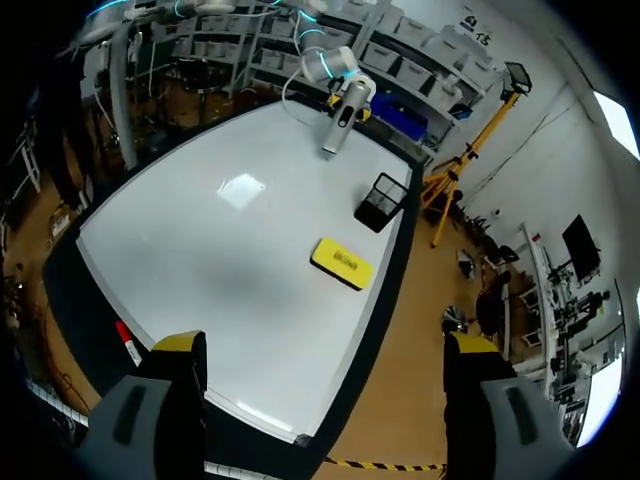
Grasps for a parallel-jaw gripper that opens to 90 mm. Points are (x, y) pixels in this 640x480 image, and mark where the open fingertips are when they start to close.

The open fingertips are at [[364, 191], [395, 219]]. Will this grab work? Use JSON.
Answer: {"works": true}

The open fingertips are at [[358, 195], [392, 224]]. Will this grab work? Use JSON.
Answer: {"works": false, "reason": "slips"}

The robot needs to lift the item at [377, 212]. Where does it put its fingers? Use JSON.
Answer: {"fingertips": [[369, 184], [401, 211]]}

